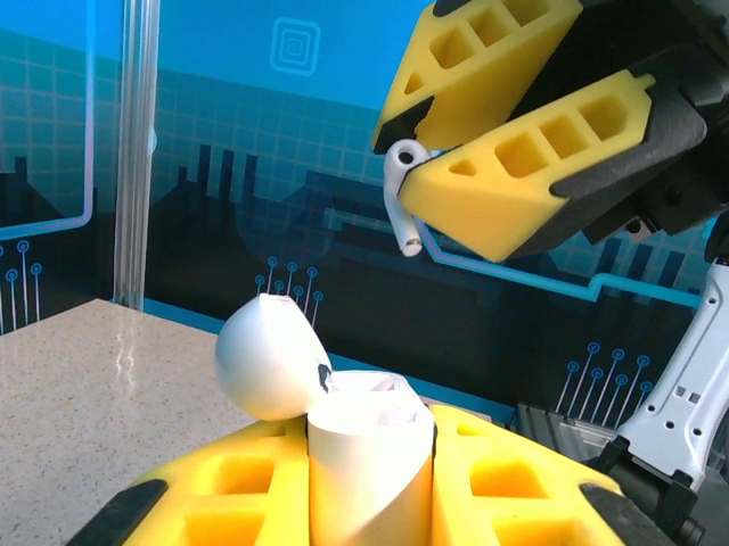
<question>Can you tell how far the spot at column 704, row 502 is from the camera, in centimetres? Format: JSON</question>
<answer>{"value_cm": 56.4}</answer>
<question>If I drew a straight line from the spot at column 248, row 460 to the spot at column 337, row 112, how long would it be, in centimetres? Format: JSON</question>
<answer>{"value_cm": 66.5}</answer>
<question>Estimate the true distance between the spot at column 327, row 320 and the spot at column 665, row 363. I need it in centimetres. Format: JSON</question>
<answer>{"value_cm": 53.0}</answer>
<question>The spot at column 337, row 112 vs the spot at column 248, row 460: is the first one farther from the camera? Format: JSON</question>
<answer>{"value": true}</answer>
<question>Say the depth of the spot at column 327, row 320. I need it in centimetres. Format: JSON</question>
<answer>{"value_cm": 76.9}</answer>
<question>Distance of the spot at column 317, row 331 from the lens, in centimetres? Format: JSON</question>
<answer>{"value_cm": 77.8}</answer>
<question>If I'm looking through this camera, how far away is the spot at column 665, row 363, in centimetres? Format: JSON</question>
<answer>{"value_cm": 65.8}</answer>
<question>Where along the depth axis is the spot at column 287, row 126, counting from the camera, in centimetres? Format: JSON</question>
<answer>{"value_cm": 70.2}</answer>
